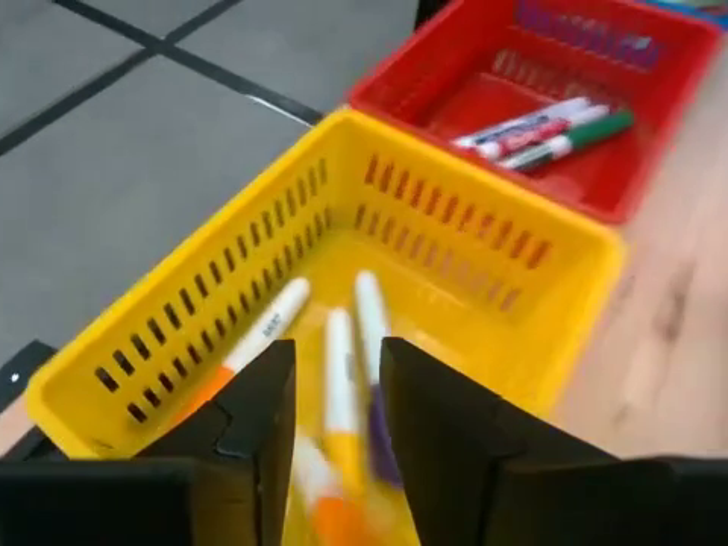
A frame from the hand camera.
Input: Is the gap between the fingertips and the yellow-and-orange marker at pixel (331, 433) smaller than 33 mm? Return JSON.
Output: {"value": false}
